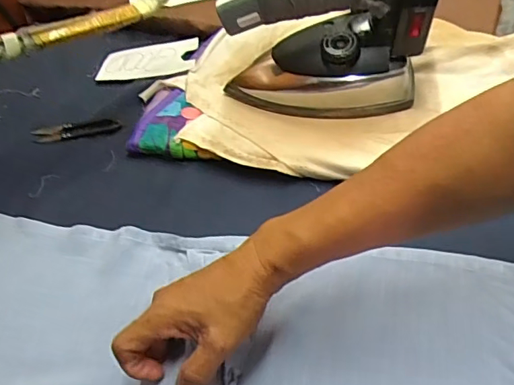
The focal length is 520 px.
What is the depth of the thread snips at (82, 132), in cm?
58.4
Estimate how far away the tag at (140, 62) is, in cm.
65.8
